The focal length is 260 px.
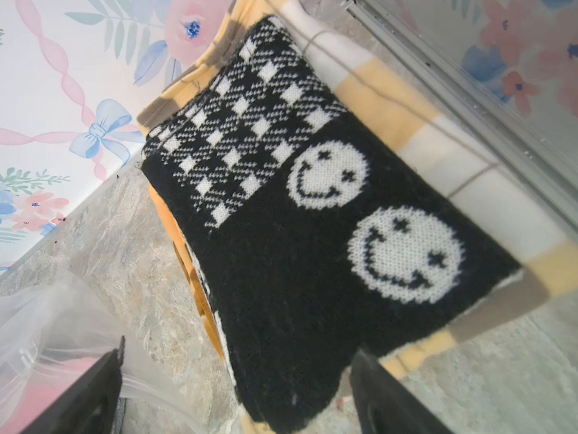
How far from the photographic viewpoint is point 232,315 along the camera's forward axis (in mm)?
225

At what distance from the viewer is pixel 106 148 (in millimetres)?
489

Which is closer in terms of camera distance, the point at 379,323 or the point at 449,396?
the point at 379,323

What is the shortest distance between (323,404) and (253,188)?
17.1 centimetres

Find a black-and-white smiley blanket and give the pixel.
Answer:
[290, 247]

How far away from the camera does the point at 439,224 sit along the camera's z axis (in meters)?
0.19

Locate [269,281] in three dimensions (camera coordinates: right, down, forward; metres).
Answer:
(-0.018, 0.050, 0.219)

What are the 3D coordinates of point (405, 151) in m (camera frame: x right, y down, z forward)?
(0.101, -0.055, 0.259)

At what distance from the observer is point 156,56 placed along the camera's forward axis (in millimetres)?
417

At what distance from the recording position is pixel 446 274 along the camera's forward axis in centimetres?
18.2

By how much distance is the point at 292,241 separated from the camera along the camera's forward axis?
0.726ft

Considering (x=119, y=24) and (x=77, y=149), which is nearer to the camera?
(x=119, y=24)

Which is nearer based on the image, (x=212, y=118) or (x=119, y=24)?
(x=212, y=118)

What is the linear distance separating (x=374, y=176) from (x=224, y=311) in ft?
0.54

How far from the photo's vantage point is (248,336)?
8.34 inches

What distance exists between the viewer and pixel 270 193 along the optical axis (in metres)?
0.24

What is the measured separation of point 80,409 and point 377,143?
0.24 metres

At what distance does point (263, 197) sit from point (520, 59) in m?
0.30
